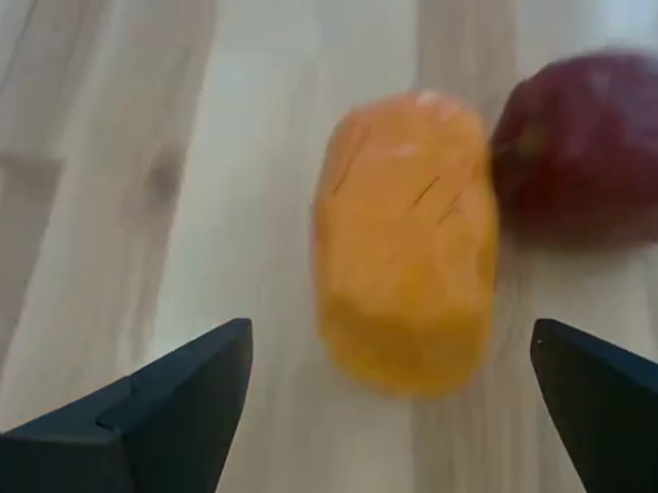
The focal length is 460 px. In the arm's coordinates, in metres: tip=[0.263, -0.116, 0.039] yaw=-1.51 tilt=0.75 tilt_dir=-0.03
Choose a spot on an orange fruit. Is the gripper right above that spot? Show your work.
Orange fruit: at (406, 241)
Going straight down, the gripper lands at: (397, 345)
Error right in the picture: about 0.002 m
Error up in the picture: about 0.025 m
Picture right, in the arm's axes = (cos(yaw), sin(yaw)) = (cos(-1.51), sin(-1.51)) = (0.061, -0.998)
Picture up, in the arm's axes = (-sin(yaw), cos(yaw)) = (0.998, 0.061)
Move = error right * picture right + error up * picture up = 0.002 * (0.061, -0.998) + 0.025 * (0.998, 0.061) = (0.025, 0.000) m
Goal = tip + move = (0.263, -0.116) + (0.025, 0.000) = (0.288, -0.116) m
Distance to move = sqrt(0.025^2 + 0.000^2) = 0.025 m
Lined up (within 0.02 m)? 0.025 >= 0.02, so no
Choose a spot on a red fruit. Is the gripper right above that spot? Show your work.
Red fruit: at (626, 142)
Going straight down, the gripper lands at: (397, 345)
Error right in the picture: about 0.063 m
Error up in the picture: about 0.053 m
Picture right, in the arm's axes = (cos(yaw), sin(yaw)) = (cos(-1.51), sin(-1.51)) = (0.061, -0.998)
Picture up, in the arm's axes = (-sin(yaw), cos(yaw)) = (0.998, 0.061)
Move = error right * picture right + error up * picture up = 0.063 * (0.061, -0.998) + 0.053 * (0.998, 0.061) = (0.057, -0.060) m
Goal = tip + move = (0.263, -0.116) + (0.057, -0.060) = (0.320, -0.176) m
Distance to move = sqrt(0.057^2 + (-0.060)^2) = 0.083 m
Lined up (within 0.02 m)? 0.083 >= 0.02, so no
